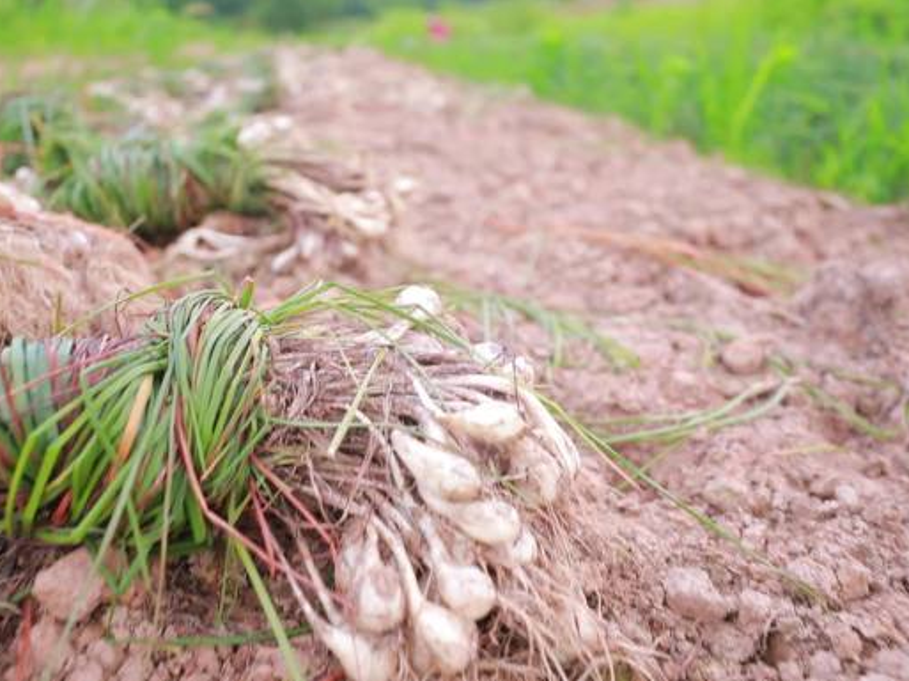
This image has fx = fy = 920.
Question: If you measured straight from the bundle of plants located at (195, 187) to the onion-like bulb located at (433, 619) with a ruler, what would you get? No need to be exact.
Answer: 409 millimetres

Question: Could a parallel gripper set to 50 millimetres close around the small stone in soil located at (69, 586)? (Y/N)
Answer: Y

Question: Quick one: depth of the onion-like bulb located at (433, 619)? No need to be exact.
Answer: 309 millimetres

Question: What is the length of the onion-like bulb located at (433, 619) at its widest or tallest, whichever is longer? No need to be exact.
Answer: 58 millimetres

